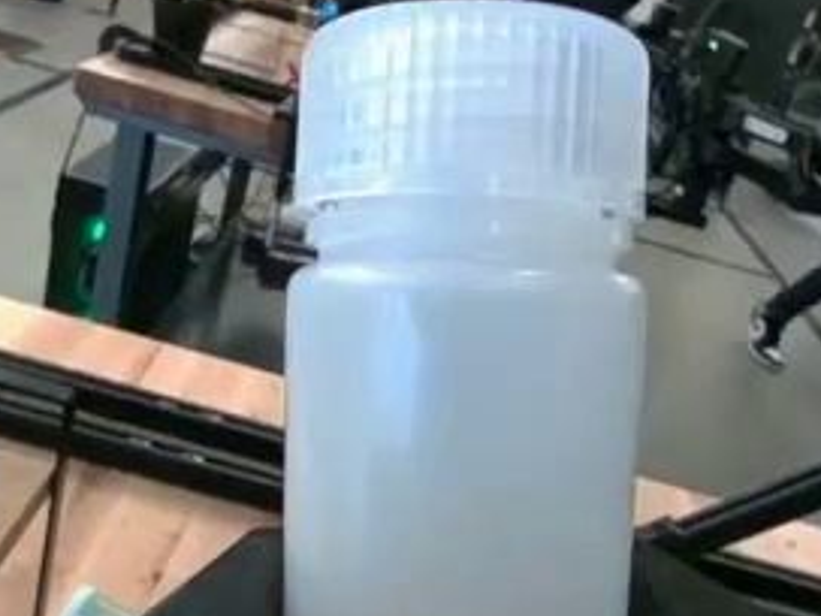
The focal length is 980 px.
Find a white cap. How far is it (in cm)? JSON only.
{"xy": [472, 95], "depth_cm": 8.2}
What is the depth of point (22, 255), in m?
2.83
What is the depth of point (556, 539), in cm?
8.6
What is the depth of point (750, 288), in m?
4.29
